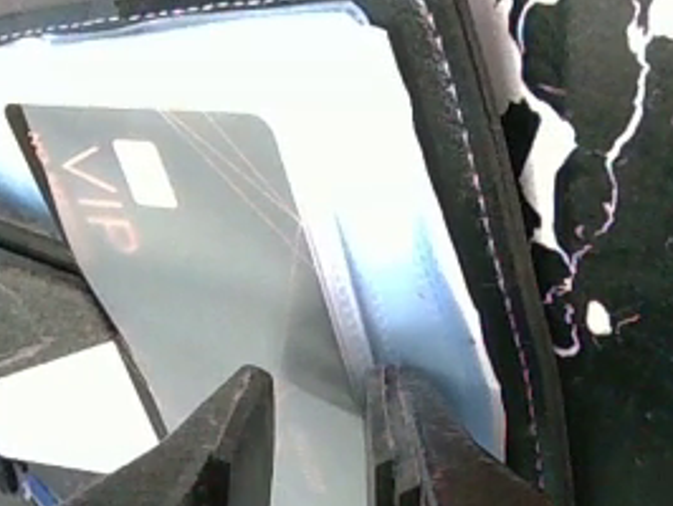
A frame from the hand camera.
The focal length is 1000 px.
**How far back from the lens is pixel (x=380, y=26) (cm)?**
11.6 cm

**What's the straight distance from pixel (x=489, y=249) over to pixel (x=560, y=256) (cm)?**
0.9 cm

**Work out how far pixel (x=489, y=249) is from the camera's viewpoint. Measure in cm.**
12.3 cm

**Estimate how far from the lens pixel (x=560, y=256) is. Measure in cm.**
12.4 cm

